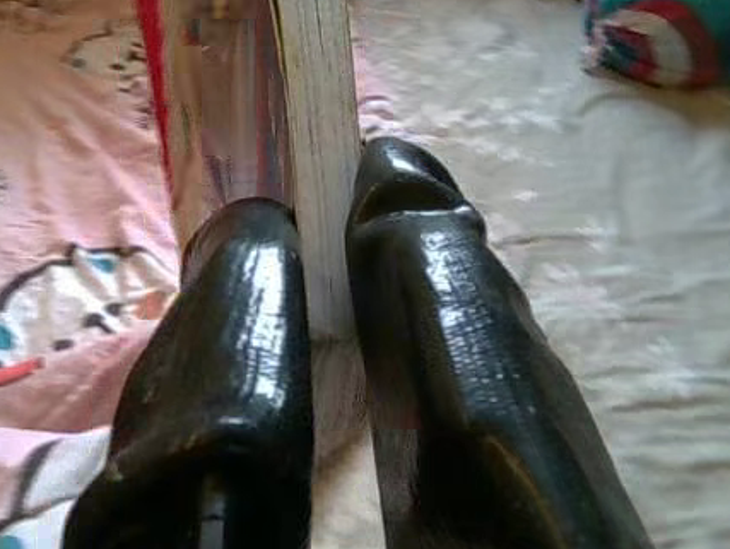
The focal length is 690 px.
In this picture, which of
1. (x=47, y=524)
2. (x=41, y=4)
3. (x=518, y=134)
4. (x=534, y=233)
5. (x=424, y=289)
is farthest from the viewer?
(x=41, y=4)

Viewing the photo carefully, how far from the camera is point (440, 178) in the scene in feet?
0.256

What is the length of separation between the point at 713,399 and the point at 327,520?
32.8 centimetres

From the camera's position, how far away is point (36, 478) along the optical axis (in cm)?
39.2

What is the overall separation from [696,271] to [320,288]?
2.242ft

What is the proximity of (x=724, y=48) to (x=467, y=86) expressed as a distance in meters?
0.310

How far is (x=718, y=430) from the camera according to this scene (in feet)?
1.793

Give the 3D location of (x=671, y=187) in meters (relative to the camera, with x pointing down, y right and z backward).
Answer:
(-0.096, 0.334, -0.783)

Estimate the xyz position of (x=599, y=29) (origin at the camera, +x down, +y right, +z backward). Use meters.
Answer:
(-0.325, 0.308, -0.939)

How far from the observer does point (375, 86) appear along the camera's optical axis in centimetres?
90.6

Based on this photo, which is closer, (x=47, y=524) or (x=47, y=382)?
(x=47, y=524)

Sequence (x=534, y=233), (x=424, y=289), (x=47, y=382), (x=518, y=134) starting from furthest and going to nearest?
(x=518, y=134) → (x=534, y=233) → (x=47, y=382) → (x=424, y=289)

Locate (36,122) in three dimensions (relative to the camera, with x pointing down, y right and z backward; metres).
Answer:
(-0.186, -0.402, -0.805)

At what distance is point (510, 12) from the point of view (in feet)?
3.667

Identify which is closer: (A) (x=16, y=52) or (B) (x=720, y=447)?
(B) (x=720, y=447)

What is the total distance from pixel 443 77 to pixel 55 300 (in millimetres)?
606

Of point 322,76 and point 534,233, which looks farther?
point 534,233

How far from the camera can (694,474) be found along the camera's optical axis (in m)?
0.515

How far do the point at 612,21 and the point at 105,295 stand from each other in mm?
723

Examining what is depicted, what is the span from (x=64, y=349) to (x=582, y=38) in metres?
0.866

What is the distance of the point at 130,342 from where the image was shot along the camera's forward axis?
0.505 meters

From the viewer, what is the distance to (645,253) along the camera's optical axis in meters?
0.699

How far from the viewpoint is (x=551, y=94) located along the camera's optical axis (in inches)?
36.36
